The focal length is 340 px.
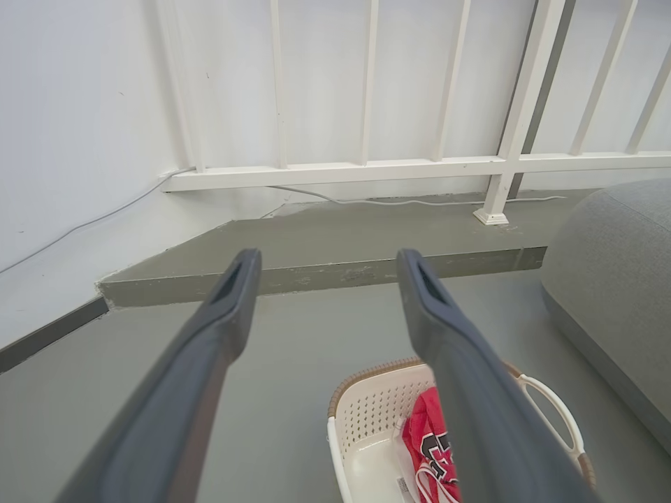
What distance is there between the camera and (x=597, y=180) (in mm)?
1221

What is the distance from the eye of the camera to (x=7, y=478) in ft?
1.54

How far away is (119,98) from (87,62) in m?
0.08

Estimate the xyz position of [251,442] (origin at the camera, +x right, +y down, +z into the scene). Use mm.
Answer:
(-135, 307, 547)

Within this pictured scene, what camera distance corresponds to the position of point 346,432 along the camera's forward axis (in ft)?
1.60

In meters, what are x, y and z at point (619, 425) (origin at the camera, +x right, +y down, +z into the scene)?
(0.473, 0.290, 0.581)

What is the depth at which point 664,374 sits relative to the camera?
485mm

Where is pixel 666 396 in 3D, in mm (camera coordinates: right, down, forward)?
(463, 203, 483)

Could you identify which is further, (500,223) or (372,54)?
(500,223)

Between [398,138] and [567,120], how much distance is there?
529 mm

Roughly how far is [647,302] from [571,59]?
82.1cm

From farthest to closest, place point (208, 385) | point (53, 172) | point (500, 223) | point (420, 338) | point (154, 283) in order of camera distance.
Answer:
1. point (500, 223)
2. point (154, 283)
3. point (53, 172)
4. point (420, 338)
5. point (208, 385)

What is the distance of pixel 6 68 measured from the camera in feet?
1.55

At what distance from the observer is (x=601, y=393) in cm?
63.0

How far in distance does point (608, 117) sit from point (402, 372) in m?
0.98

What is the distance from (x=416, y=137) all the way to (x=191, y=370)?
1.13 metres

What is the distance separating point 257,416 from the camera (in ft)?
1.91

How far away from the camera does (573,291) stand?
2.097 feet

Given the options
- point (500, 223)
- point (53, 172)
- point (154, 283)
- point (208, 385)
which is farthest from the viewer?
point (500, 223)

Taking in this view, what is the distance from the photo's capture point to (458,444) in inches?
2.82

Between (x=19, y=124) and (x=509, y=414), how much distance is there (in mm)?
749

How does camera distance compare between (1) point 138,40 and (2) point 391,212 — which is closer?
(1) point 138,40
